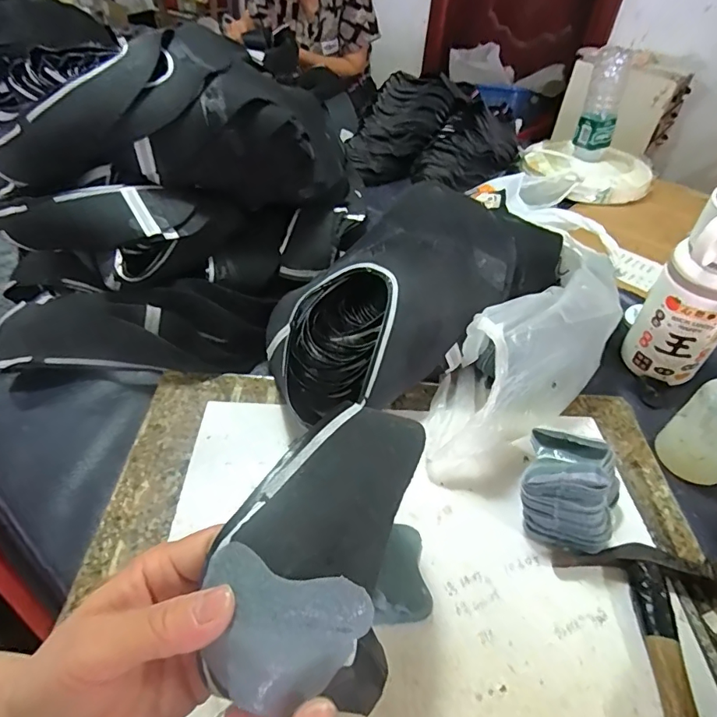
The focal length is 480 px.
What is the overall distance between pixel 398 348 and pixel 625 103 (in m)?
1.773

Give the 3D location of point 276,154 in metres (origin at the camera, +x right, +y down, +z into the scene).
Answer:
(-0.096, -0.239, 0.562)

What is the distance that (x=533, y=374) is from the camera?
0.433 m

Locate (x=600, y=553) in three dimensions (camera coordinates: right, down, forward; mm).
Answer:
(186, 150, 369)

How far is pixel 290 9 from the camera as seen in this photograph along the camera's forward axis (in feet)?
4.808

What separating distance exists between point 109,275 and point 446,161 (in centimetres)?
58.4

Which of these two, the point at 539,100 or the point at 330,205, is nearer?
the point at 330,205

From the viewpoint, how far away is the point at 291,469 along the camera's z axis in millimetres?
233

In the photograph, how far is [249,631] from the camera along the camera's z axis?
0.600ft

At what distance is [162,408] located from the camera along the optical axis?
463mm

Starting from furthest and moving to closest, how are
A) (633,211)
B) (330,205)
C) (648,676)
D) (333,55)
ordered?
(333,55) → (633,211) → (330,205) → (648,676)

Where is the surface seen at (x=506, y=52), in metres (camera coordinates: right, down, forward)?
(0.723, -1.498, 2.346)

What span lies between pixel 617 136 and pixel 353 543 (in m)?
2.063

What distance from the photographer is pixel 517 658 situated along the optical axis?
329 mm

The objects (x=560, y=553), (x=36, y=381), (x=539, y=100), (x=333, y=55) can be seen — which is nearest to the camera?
(x=560, y=553)

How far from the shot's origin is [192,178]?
1.798 ft

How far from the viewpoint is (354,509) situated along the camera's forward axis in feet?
0.722

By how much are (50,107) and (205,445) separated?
37.1 centimetres

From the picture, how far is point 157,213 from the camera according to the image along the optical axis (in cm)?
52.5

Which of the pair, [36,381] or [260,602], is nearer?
[260,602]

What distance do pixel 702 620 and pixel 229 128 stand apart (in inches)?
24.36

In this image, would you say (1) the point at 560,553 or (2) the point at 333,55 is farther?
(2) the point at 333,55

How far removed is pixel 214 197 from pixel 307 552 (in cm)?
48.8
